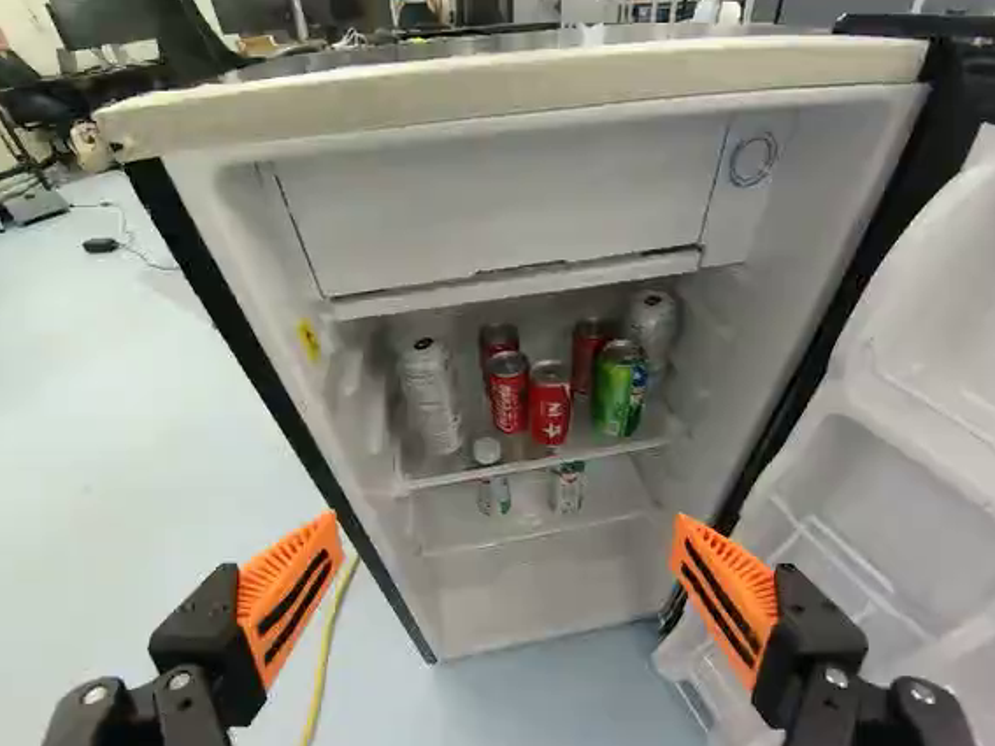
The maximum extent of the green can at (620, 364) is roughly twelve centimetres.
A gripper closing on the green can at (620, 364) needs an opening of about six centimetres.
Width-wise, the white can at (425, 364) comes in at six centimetres.
